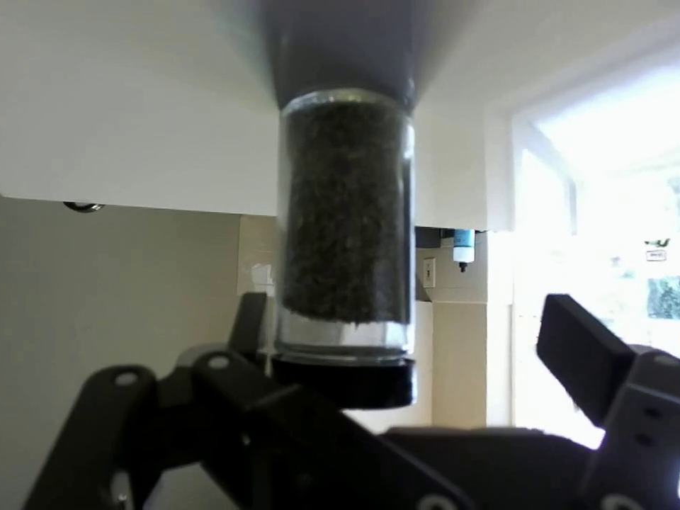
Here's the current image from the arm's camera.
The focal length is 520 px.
### What is the direct line distance between the point at (456, 309) and the small bottle @ (346, 227)? Roughly is fine.
1864mm

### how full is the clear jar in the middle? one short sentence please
it's mostly full, with a small empty gap near the lid.

### I need to know which is nearer the camera, the point at (603, 160) or the small bottle @ (346, 227).
The small bottle @ (346, 227)

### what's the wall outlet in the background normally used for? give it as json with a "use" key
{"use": "plugging in electrical devices for power"}

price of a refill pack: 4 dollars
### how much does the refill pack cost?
4 dollars

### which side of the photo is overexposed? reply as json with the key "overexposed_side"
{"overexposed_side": "right"}

